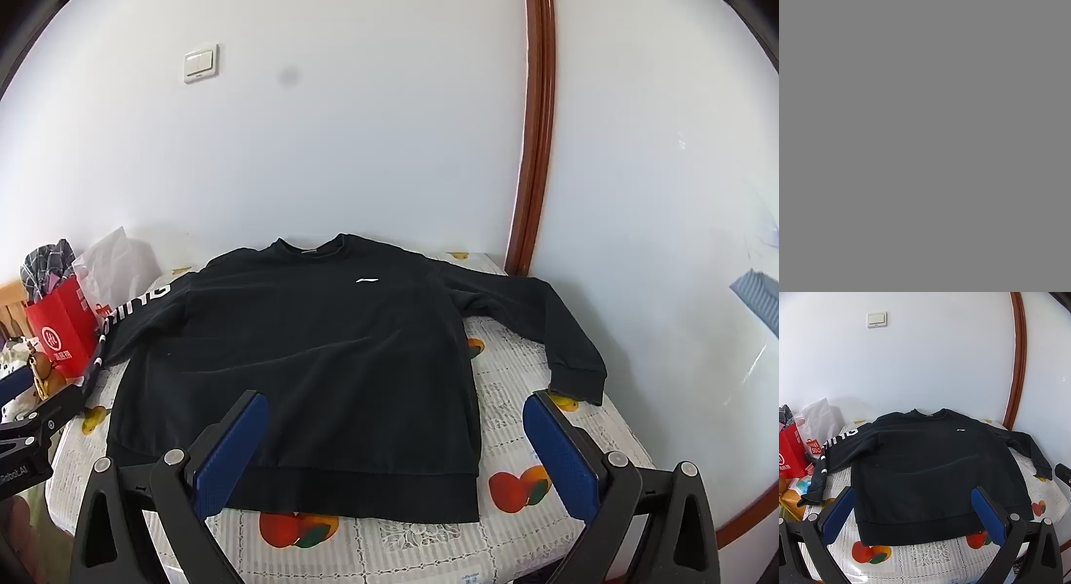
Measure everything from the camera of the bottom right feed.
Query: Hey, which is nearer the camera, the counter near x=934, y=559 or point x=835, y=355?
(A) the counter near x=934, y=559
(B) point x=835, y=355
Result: A
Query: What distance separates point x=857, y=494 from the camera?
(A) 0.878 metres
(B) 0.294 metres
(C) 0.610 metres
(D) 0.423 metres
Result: B
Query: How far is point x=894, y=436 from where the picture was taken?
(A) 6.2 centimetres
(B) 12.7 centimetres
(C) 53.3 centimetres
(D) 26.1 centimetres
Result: C
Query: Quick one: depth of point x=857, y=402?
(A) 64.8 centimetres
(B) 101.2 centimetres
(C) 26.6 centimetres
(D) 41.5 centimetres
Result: A
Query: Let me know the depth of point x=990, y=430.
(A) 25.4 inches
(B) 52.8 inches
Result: A
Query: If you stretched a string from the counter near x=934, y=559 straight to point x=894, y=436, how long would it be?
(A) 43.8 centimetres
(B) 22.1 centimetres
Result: A
